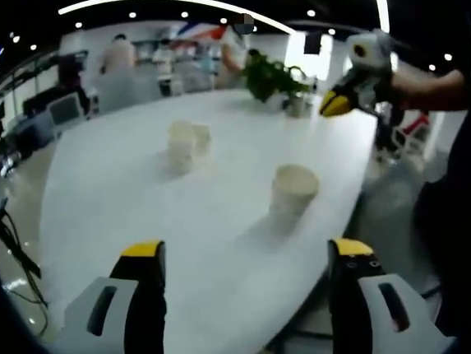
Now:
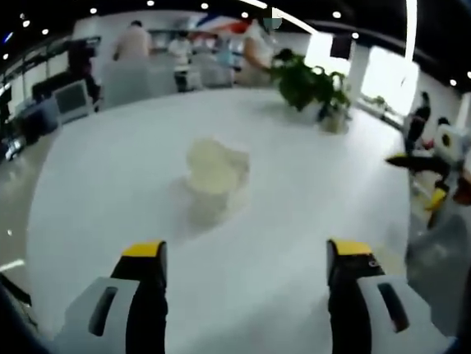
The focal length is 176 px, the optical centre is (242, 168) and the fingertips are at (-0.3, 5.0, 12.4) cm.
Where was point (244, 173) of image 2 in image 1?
[206, 141]
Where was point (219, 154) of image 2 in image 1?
[187, 129]
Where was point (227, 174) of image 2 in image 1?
[191, 142]
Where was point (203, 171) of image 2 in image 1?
[177, 145]
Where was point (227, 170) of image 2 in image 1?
[191, 139]
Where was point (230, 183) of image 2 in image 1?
[192, 148]
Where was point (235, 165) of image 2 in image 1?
[198, 134]
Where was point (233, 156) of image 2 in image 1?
[197, 128]
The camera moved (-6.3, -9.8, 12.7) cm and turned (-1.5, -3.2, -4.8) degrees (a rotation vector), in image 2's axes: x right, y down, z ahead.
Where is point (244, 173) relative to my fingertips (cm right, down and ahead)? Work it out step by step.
Same point in image 1: (206, 141)
Lens distortion: small
Corrected for the turn = (206, 141) rotated by (1.5, 3.2, 4.8) degrees = (219, 134)
Shift in y = 134 - 173 = -39 px
Pixels from centre = 134 - 168 = -34 px
Depth = (focal length · move down - pixels from centre · move ahead) / shift = (176 · (-9.8) - (-34) · 12.7) / (-39) = (-1724.8 - (-431.8)) / (-39) = -1293 / (-39) = 33.2 cm
Right of the camera = (x - centre x) · depth / focal length = (244 - 242) · 33.2 / 176 = 0.4 cm
Down from the camera = (y - centre y) · depth / focal length = (173 - 168) · 33.2 / 176 = 0.9 cm
Offset = (right, down, depth) - fingertips = (0.4, 0.9, 33.2) - (-0.3, 5.0, 12.4) = (0.7, -4.1, 20.8) cm
Between the fingers? no
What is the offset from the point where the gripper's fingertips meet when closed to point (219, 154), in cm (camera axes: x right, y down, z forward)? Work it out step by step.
Same point in image 1: (187, 129)
Lens distortion: too large to triangulate
Depth by eye ≈ 29.9 cm
Right of the camera ≈ -4.1 cm
Down from the camera ≈ -2.4 cm
Offset = (right, down, depth) - fingertips = (-4.1, -2.4, 29.9) - (-0.3, 5.0, 12.4) = (-3.8, -7.4, 17.5) cm
Between the fingers? no
